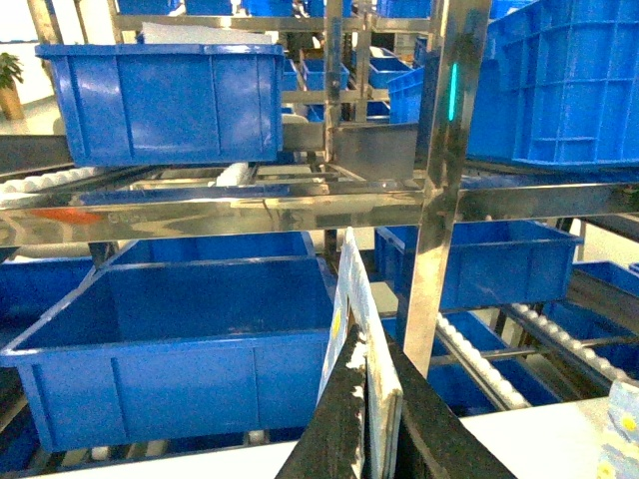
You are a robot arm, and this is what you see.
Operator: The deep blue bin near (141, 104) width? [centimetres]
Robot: 17.7 centimetres
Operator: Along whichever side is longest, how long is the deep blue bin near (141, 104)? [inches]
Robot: 13.3 inches
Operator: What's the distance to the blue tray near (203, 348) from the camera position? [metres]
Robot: 0.557 metres
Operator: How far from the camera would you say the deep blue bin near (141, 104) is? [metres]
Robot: 0.627 metres
